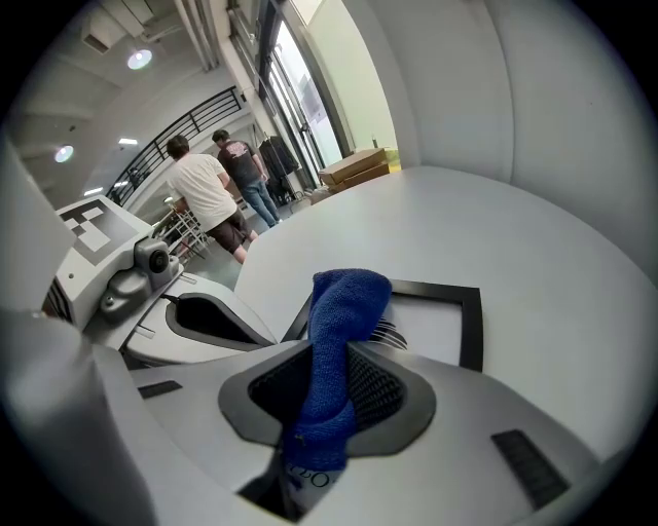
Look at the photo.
Question: The surface at (x=448, y=177) from the cloth at (x=345, y=330), distance? (in cm)
(Use 'can't see it' if it's out of view.)
Answer: I get 42.8 cm.

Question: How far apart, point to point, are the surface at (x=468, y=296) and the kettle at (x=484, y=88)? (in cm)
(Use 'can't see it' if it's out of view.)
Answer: can't see it

